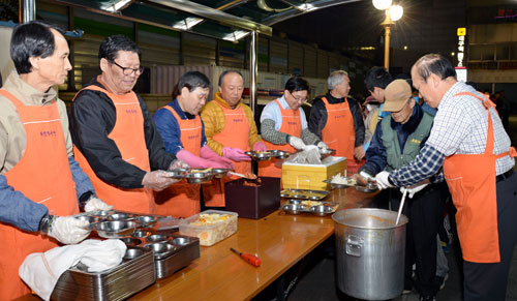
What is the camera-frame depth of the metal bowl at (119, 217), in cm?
196.3
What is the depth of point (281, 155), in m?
3.723
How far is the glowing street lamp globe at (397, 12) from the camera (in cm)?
855.5
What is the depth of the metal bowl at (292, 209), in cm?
300.2
